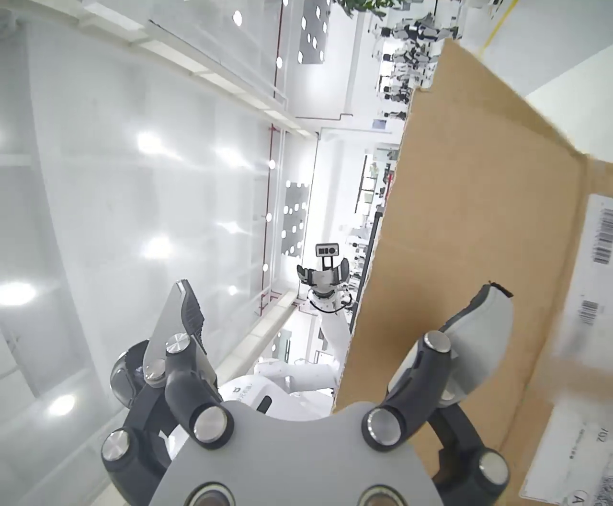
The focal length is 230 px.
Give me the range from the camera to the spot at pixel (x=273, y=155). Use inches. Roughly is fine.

About 228 in.

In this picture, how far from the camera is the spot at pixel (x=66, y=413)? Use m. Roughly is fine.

Somewhere near 2.86 m.

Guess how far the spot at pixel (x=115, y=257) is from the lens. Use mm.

Its depth is about 3195 mm.

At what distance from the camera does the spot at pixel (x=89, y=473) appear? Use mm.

Roughly 2995 mm from the viewpoint.

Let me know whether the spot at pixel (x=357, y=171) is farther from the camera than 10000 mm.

no

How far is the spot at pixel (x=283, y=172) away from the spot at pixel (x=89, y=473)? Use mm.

Straight line: 6491 mm.

